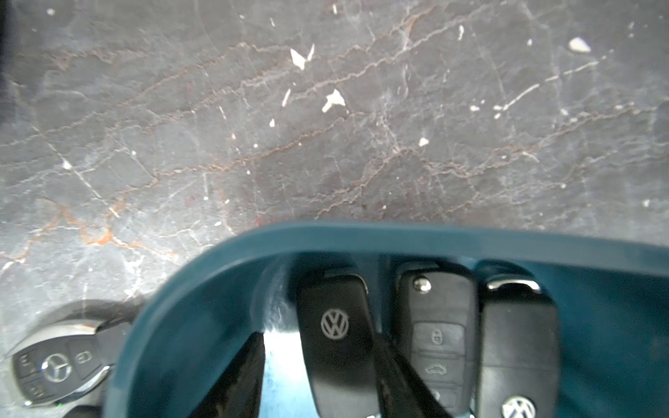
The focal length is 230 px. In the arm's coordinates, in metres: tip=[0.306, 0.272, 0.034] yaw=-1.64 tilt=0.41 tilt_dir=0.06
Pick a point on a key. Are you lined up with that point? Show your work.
Key: pixel (336, 325)
Spot straight below the gripper: (324, 337)
Error right in the picture ≈ 0.005 m
Error up in the picture ≈ 0.005 m
Picture right, in the arm's axes = (cos(yaw), sin(yaw)) = (cos(-1.64), sin(-1.64)) = (-0.069, -0.998)
Picture up, in the arm's axes = (-sin(yaw), cos(yaw)) = (0.998, -0.069)
Move = error right × picture right + error up × picture up = 0.005 × (-0.069, -0.998) + 0.005 × (0.998, -0.069) = (0.005, -0.005) m
New position = tip + move = (0.306, 0.272) + (0.005, -0.005) = (0.311, 0.267) m
Length of the move = √(0.005² + (-0.005)²) = 0.007 m
Lined up (within 0.02 m)? 0.007 < 0.02, so yes
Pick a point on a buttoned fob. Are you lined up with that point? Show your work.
Buttoned fob: pixel (438, 335)
Spot straight below the gripper: (324, 337)
Error right in the picture ≈ 0.047 m
Error up in the picture ≈ 0.002 m
Picture right, in the arm's axes = (cos(yaw), sin(yaw)) = (cos(-1.64), sin(-1.64)) = (-0.069, -0.998)
Picture up, in the arm's axes = (-sin(yaw), cos(yaw)) = (0.998, -0.069)
Move = error right × picture right + error up × picture up = 0.047 × (-0.069, -0.998) + 0.002 × (0.998, -0.069) = (-0.001, -0.047) m
New position = tip + move = (0.306, 0.272) + (-0.001, -0.047) = (0.305, 0.225) m
Length of the move = √((-0.001)² + (-0.047)²) = 0.047 m
Lined up (within 0.02 m)? 0.047 ≥ 0.02, so no
